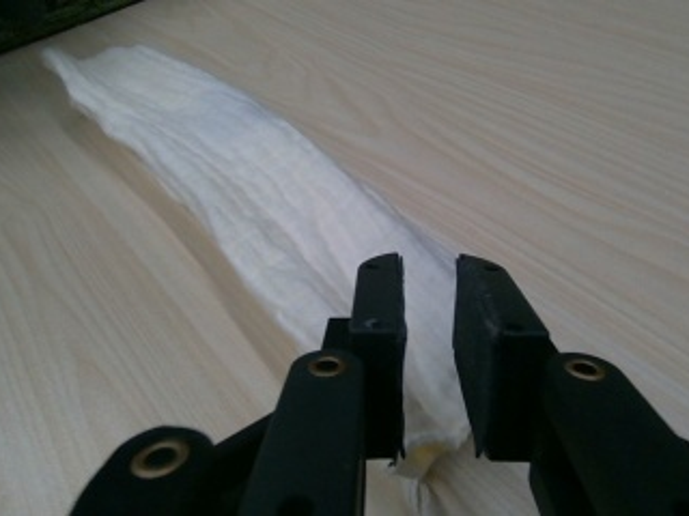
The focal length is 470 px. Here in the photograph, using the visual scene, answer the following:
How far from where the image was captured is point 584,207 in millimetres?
199

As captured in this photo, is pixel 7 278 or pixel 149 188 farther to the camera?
pixel 149 188

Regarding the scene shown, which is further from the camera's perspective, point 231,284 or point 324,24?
point 324,24

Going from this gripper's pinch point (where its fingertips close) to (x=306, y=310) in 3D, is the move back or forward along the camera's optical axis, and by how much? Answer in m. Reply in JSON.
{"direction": "forward", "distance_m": 0.061}

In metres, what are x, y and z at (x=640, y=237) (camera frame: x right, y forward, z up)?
(0.123, 0.185, 0.009)

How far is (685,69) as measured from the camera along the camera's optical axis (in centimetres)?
25.3

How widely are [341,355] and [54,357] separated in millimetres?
160

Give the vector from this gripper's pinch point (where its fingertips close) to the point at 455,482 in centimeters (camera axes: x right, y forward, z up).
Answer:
(1.3, 1.7, -5.6)

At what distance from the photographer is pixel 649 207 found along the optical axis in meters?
0.194

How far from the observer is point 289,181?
0.210m

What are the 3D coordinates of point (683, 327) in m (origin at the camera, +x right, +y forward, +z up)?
(0.121, 0.158, -0.025)

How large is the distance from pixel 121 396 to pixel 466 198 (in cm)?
16.0

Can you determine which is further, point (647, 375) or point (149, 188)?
point (149, 188)

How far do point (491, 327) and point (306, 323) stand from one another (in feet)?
0.345

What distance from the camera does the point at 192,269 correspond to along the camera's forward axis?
0.676ft

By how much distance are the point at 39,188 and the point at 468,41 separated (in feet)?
0.872

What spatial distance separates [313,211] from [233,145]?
0.215 ft

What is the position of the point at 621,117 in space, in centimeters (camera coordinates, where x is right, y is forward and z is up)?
(14.6, 23.5, 7.4)

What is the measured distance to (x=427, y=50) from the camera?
0.982 feet

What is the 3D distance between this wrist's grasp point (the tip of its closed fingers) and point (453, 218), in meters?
0.103

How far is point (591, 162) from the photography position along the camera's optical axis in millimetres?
217

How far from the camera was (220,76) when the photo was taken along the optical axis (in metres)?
0.307

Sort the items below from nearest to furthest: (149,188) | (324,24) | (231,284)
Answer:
1. (231,284)
2. (149,188)
3. (324,24)

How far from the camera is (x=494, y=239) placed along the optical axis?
0.195m

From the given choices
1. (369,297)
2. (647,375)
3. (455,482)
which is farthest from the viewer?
(647,375)

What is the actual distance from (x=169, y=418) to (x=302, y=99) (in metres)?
0.190

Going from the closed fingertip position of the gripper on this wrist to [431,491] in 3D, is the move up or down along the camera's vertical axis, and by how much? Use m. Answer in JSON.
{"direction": "down", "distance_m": 0.059}
